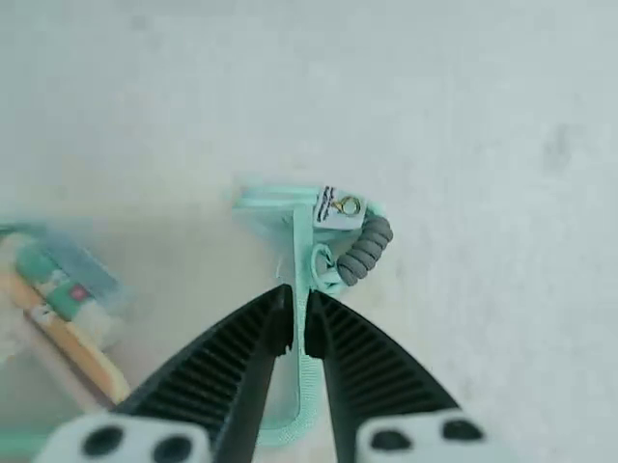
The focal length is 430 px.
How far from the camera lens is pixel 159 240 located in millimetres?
257

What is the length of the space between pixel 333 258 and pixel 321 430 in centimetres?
9.4

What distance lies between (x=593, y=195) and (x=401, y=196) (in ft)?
0.359

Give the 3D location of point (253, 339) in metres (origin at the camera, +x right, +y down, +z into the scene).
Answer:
(-0.017, 0.027, 0.111)

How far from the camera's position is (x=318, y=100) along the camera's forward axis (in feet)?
0.873

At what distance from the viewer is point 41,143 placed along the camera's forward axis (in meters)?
0.269

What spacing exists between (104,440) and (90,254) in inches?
8.28

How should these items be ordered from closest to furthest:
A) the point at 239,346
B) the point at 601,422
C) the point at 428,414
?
the point at 428,414 → the point at 239,346 → the point at 601,422

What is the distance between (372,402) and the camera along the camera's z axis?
0.286 feet

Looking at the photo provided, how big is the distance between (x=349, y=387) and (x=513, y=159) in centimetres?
20.9

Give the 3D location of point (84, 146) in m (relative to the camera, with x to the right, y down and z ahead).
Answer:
(-0.144, -0.053, 0.268)

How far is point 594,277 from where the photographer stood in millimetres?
245

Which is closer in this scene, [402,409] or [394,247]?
[402,409]

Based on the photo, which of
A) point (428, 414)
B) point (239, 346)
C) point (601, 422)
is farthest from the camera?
point (601, 422)

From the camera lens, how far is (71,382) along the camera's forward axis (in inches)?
9.60

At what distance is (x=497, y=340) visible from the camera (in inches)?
9.49

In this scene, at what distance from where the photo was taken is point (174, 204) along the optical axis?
260mm

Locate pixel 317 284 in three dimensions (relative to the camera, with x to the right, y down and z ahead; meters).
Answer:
(-0.001, 0.028, 0.231)

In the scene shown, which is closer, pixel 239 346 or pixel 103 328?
pixel 239 346

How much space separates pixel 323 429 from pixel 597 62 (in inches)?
10.55

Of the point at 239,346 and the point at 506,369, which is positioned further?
the point at 506,369

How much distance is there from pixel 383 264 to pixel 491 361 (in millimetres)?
78

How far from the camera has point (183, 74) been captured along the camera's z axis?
27.2 cm
